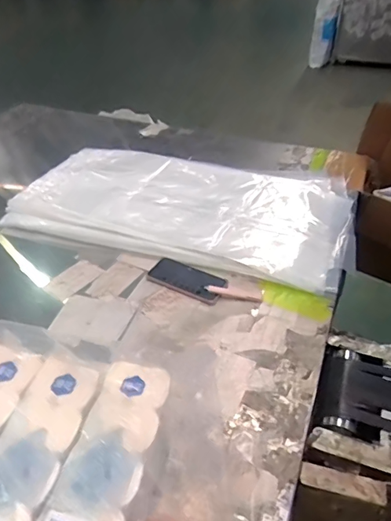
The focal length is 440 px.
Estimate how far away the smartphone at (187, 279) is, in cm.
95.6
